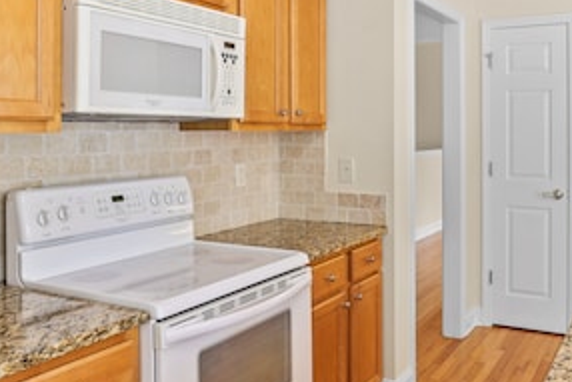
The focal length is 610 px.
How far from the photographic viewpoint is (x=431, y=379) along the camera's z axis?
330 cm

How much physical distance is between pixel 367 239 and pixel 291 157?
0.69 meters

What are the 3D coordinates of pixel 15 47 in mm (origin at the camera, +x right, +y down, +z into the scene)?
(-714, -391, 1717)

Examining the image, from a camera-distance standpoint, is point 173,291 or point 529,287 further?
point 529,287

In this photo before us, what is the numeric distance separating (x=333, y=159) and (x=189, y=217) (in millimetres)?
840

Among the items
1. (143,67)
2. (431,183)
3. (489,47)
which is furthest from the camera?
(431,183)

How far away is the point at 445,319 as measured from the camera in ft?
12.9

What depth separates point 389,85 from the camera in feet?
9.37

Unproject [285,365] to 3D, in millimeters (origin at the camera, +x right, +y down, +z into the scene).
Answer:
(8, 589, 2157)

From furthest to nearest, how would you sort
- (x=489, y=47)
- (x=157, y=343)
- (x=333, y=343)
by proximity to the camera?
(x=489, y=47), (x=333, y=343), (x=157, y=343)

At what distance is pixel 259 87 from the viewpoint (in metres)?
2.61

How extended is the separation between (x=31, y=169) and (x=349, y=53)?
1546 mm

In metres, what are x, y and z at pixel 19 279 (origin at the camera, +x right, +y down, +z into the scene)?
(-0.79, 0.26, 1.98)

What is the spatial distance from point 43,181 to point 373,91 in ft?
4.94

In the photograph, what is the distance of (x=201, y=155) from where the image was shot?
9.12 ft

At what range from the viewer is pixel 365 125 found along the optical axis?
2.94 m

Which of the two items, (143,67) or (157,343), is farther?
(143,67)

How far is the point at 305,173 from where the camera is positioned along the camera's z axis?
124 inches

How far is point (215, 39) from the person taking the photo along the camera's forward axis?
228 cm

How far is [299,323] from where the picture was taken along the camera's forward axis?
221 cm

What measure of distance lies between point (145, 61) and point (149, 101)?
5.1 inches

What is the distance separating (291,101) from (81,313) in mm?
1430
